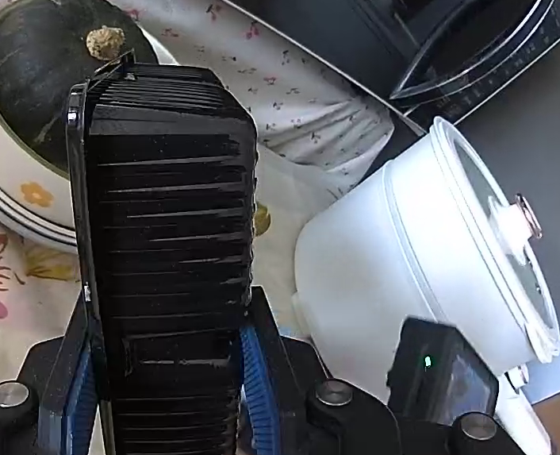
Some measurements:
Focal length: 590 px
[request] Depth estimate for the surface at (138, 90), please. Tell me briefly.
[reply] From where the picture was taken, the surface at (138, 90) is about 91 millimetres away.
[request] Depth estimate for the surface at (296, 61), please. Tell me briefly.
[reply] From where the picture was taken, the surface at (296, 61) is about 473 millimetres away.
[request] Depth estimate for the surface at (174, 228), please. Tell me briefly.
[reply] From where the picture was taken, the surface at (174, 228) is about 85 millimetres away.
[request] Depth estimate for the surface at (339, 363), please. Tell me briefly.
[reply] From where the picture was taken, the surface at (339, 363) is about 402 millimetres away.
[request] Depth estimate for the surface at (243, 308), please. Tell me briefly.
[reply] From where the picture was taken, the surface at (243, 308) is about 96 millimetres away.
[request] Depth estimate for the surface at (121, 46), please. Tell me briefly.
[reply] From where the picture was taken, the surface at (121, 46) is about 242 millimetres away.
